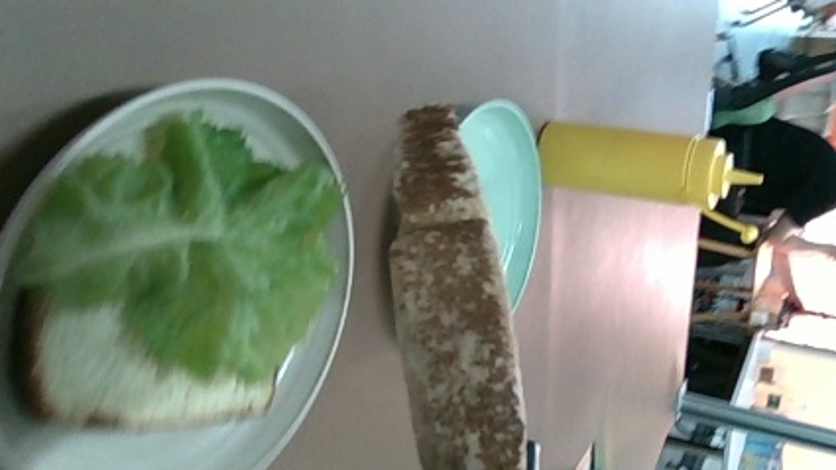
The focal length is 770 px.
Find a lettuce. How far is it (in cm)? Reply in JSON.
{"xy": [197, 236], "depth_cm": 31.5}
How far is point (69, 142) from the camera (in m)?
0.274
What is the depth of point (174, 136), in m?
0.316
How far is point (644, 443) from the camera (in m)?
1.379
